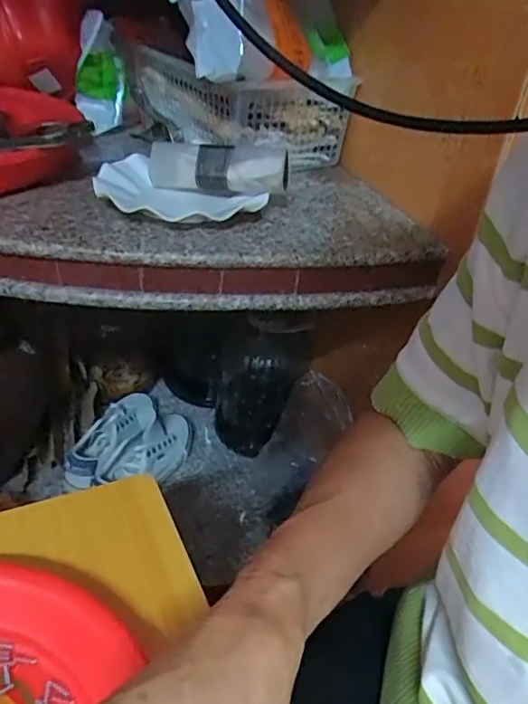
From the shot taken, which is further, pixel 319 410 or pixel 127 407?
pixel 127 407

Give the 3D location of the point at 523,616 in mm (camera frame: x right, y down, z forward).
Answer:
(114, 116, 247)

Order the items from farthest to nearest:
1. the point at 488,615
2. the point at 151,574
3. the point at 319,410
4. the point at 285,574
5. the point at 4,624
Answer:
1. the point at 319,410
2. the point at 151,574
3. the point at 4,624
4. the point at 488,615
5. the point at 285,574

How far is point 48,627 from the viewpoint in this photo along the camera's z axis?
30.5cm

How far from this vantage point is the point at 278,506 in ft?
3.05

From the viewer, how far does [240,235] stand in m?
0.56

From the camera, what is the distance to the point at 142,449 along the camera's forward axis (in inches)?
37.09

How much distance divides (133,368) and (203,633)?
35.38 inches

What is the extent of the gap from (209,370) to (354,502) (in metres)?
0.85

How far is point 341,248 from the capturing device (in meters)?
0.56

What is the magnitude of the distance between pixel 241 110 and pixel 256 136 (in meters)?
0.04

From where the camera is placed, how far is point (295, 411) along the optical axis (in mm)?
920

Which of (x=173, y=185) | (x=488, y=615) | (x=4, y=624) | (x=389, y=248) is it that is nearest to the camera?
(x=488, y=615)

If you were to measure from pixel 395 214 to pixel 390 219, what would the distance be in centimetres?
1.4

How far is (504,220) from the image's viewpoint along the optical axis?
0.919 ft

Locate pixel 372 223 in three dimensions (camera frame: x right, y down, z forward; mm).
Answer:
(120, -143, 625)

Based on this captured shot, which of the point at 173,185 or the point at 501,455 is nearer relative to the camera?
the point at 501,455

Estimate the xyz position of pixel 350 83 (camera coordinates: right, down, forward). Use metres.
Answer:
(0.113, -0.350, 0.735)

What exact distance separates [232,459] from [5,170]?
63.5 cm

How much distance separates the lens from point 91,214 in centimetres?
56.8

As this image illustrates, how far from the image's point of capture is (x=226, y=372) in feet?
3.19

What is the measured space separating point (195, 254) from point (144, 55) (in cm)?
35.4

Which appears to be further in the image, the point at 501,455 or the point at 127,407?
the point at 127,407
